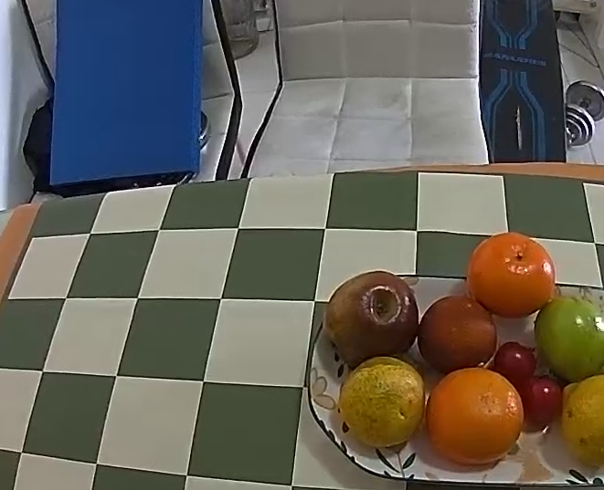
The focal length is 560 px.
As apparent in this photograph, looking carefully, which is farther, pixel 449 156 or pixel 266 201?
pixel 449 156

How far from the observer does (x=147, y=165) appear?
3.252 ft

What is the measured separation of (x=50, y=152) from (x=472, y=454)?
95.8cm

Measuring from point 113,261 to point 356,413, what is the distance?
29.9cm

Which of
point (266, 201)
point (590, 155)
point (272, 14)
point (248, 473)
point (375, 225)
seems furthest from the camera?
point (590, 155)

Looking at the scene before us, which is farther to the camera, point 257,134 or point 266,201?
point 257,134

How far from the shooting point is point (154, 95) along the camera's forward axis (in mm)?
975

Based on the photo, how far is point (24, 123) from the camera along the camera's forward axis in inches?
42.52

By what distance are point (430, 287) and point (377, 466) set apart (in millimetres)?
146

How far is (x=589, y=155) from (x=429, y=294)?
136.3cm

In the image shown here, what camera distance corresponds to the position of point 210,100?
1162mm

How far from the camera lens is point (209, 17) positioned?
3.453 feet

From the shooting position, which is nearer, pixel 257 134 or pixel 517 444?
pixel 517 444

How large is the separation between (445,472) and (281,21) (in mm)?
957

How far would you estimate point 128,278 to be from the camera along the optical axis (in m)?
0.51

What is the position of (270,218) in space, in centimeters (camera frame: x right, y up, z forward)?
(-2.9, 2.5, 51.9)

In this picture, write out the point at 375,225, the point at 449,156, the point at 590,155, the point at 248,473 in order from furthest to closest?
the point at 590,155 > the point at 449,156 > the point at 375,225 > the point at 248,473

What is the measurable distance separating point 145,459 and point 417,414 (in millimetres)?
211

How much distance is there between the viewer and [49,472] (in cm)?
40.0

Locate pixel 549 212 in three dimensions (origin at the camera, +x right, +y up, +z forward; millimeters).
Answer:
(224, 37, 480)

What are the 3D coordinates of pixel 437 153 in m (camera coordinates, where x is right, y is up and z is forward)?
(0.233, 0.167, 0.967)

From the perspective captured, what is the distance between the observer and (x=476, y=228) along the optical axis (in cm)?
47.8

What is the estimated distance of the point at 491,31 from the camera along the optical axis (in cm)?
162.1
